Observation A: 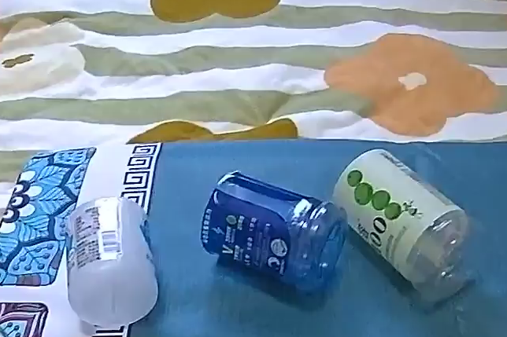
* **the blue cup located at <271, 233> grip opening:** 6.4 centimeters
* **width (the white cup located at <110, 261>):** 5.7 centimeters
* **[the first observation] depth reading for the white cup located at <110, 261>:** 37.4 centimeters
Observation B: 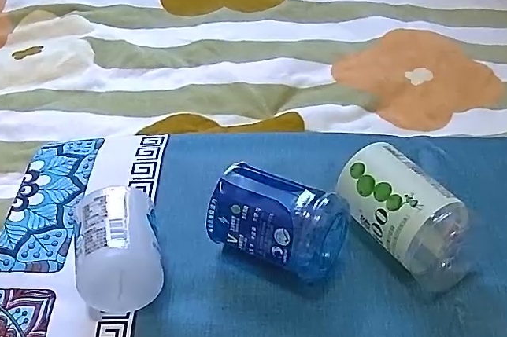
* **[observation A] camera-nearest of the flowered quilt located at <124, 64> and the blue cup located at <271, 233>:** the blue cup
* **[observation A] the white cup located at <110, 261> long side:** 9.4 centimeters
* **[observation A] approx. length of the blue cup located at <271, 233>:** 10.2 centimeters
